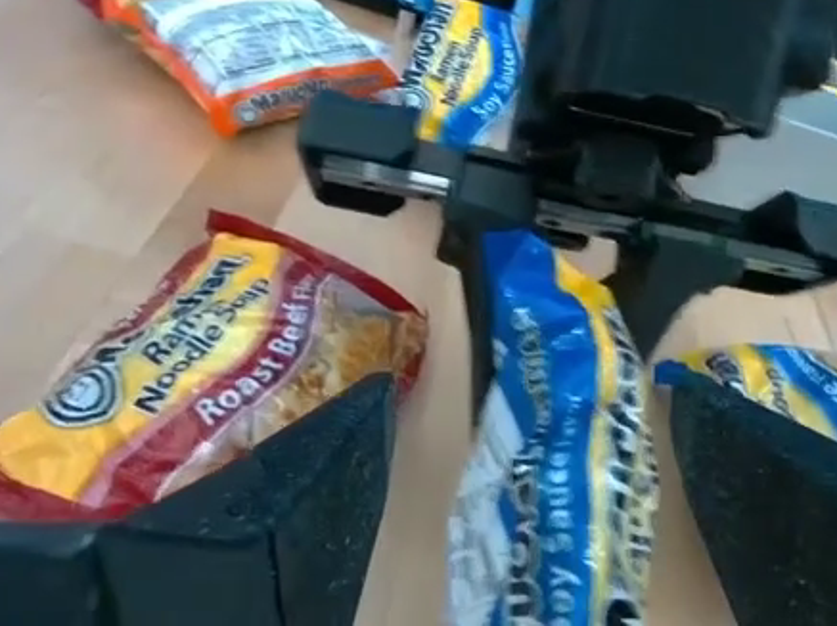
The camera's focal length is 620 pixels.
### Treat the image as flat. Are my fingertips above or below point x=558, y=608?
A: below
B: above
B: above

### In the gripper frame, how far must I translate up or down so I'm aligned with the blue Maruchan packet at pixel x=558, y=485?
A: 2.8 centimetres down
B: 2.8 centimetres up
A: 2.8 centimetres down

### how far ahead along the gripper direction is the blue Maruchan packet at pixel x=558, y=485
1.2 centimetres

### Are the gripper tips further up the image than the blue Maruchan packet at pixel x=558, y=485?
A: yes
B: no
A: yes

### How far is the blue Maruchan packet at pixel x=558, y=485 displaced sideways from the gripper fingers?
0.8 centimetres to the right

